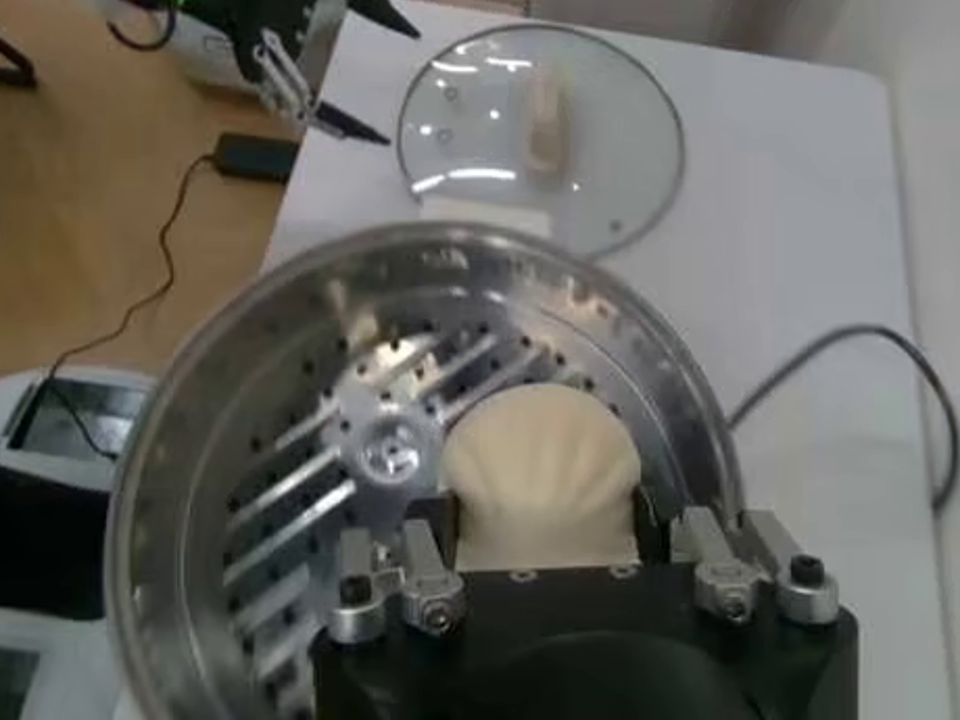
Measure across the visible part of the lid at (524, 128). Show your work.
True size ≈ 27.9 cm
Edge pixels: (406, 99), (682, 167)
Apparent size = √((682 - 406)² + (167 - 99)²) = 284 px
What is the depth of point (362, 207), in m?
0.640
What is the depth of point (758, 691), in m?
0.129
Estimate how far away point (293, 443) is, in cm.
40.2
